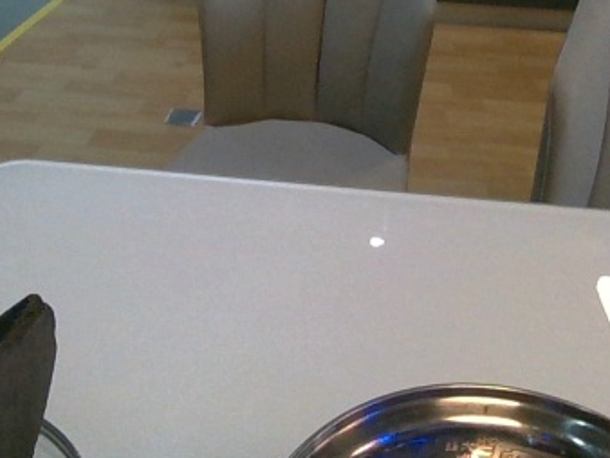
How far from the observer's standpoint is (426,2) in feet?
4.249

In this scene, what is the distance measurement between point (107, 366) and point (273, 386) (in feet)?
0.436

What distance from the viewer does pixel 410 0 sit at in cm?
130.5

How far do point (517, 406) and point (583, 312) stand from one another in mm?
313

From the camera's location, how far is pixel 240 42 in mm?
1450

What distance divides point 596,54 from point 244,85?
0.708 m

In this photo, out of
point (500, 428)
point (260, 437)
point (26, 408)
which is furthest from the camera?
point (260, 437)

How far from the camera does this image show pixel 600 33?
1091mm

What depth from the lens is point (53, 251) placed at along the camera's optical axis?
69.4 centimetres

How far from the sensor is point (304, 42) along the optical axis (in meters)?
1.471

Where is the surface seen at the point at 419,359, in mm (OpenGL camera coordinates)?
(93, -105, -598)

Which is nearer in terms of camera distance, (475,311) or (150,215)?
(475,311)

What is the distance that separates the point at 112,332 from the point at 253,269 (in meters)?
0.146

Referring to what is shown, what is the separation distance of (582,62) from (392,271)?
1.962 ft

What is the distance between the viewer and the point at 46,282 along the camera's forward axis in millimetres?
656

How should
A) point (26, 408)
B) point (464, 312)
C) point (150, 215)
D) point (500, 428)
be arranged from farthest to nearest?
point (150, 215)
point (464, 312)
point (500, 428)
point (26, 408)

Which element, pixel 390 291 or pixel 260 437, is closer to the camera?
pixel 260 437

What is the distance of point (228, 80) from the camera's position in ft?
4.883

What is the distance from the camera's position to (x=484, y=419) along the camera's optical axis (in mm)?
374

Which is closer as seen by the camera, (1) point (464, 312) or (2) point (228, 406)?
(2) point (228, 406)

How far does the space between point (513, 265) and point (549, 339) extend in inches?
3.90

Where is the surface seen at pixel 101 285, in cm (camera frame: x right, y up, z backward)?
(-18.6, -5.1, -65.7)

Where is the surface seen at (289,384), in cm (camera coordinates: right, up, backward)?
(-1.2, -12.0, -56.8)
